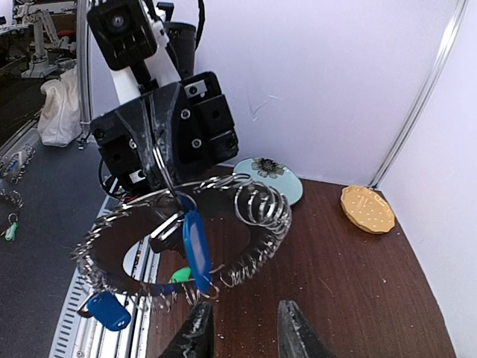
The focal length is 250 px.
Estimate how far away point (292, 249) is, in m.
0.547
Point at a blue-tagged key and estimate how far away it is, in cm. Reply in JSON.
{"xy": [195, 247], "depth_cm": 10.1}
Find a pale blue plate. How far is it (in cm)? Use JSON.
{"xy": [287, 183], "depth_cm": 71.1}
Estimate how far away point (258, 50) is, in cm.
59.5
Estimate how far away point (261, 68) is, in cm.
62.6
